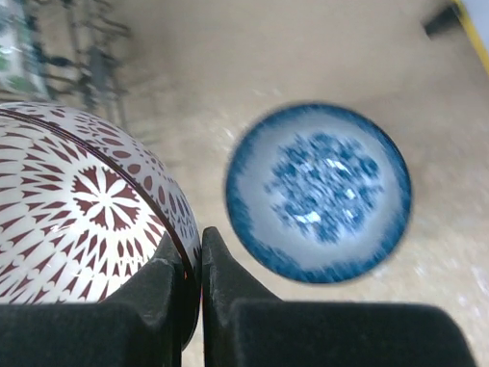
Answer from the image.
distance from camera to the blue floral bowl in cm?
27.8
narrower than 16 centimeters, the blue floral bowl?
yes
